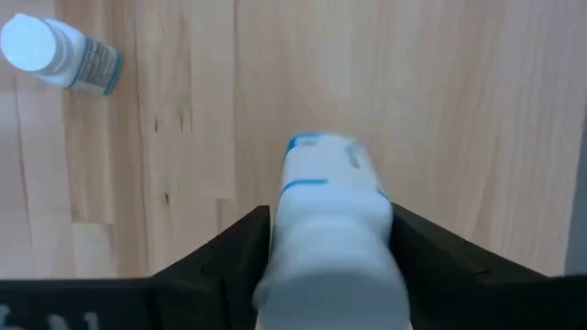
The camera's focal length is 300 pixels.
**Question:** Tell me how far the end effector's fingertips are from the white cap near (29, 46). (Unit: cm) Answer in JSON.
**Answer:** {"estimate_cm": 24.8}

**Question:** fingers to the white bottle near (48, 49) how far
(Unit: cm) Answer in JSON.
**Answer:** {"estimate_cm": 23.8}

